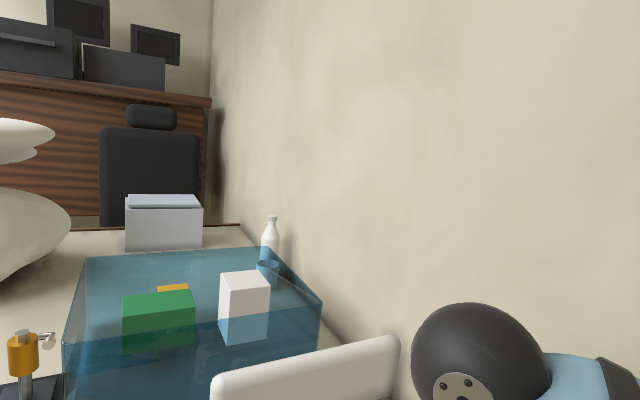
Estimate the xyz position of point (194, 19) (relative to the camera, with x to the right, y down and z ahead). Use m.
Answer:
(-0.843, -1.212, 2.377)

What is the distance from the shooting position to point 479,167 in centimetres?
58.3

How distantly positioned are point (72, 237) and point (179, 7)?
1.675 meters

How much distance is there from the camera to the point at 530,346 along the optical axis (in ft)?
0.633

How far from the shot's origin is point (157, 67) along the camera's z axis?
194.5 cm

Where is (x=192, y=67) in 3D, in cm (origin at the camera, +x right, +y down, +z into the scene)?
(-87.9, -91.3, 244.0)

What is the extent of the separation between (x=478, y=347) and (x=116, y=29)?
2.669m

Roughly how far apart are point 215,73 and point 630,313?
2.420 metres

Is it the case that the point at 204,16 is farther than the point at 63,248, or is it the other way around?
the point at 204,16

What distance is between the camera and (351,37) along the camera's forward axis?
36.16 inches

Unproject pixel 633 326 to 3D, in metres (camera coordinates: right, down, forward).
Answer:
(0.359, 0.145, 0.405)

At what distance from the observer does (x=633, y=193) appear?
0.405 metres

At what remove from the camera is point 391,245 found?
0.778 m

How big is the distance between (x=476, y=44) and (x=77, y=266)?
4.332ft

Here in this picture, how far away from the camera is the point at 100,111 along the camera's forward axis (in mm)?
1822

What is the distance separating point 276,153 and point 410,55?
0.756m

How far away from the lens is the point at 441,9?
0.654 m

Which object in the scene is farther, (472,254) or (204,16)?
(204,16)

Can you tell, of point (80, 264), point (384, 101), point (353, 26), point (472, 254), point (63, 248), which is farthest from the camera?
point (63, 248)

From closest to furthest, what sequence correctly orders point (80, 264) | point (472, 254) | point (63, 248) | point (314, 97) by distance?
point (472, 254) < point (314, 97) < point (80, 264) < point (63, 248)

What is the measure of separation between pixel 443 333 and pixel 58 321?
3.362 ft

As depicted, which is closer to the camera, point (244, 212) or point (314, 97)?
point (314, 97)

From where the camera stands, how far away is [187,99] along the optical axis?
6.405 feet
